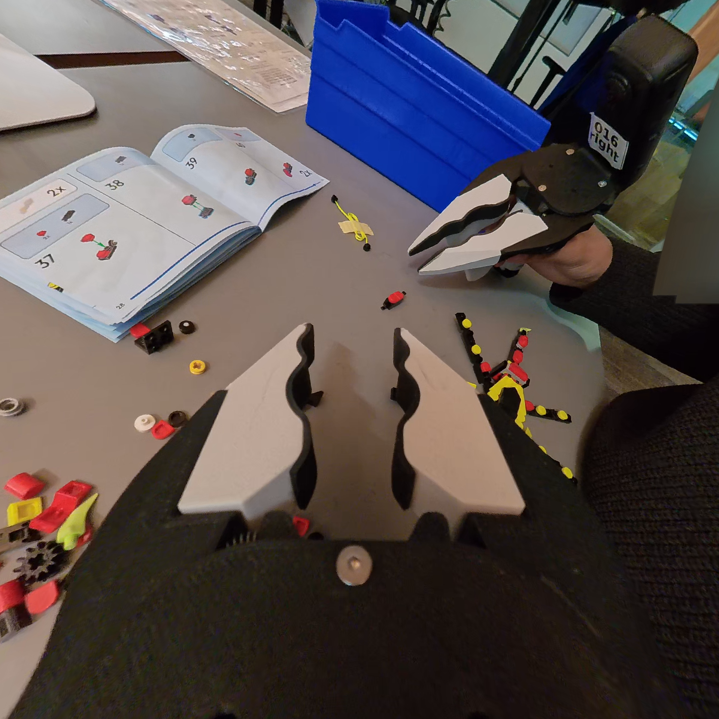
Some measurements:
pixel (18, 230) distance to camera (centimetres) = 16.3
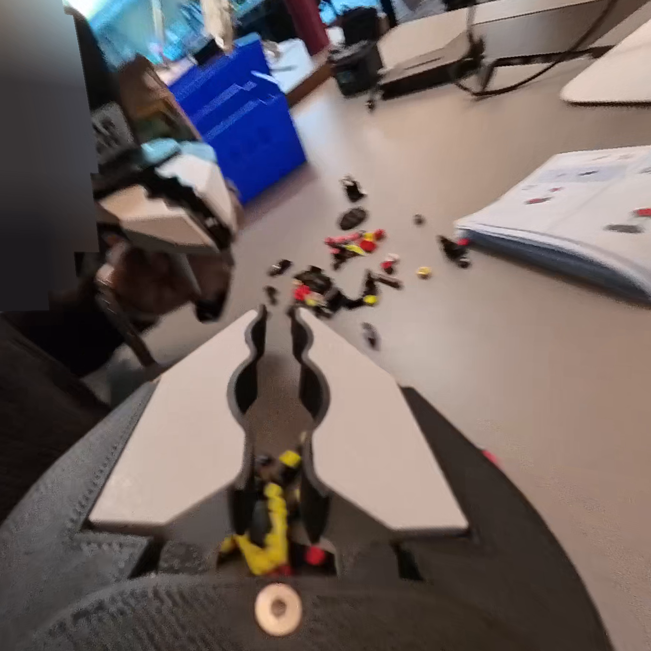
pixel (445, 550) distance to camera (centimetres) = 6.1
